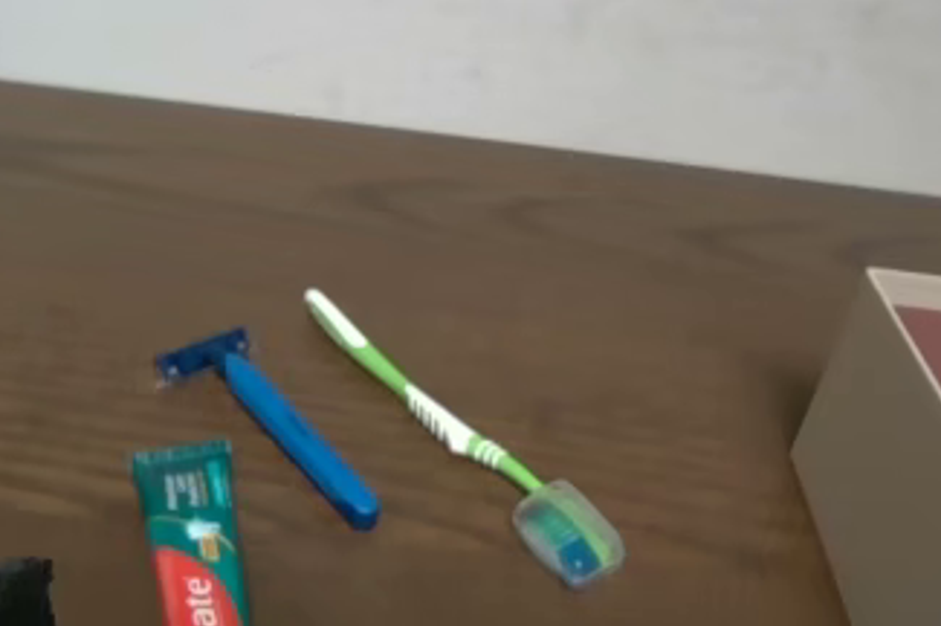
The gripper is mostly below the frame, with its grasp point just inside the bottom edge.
### Quick one: fingertip distance to the green-and-white toothbrush @ (568,531)?
A: 0.23 metres
B: 0.38 metres
C: 0.14 metres
D: 0.08 metres
A

### Tell me the sideways offset of the toothpaste tube @ (180,473) relative to the end effector.
A: 0.10 metres left
B: 0.10 metres right
A

### What's the approach distance from the fingertips to the toothpaste tube @ (180,473)?
A: 0.29 metres
B: 0.18 metres
B

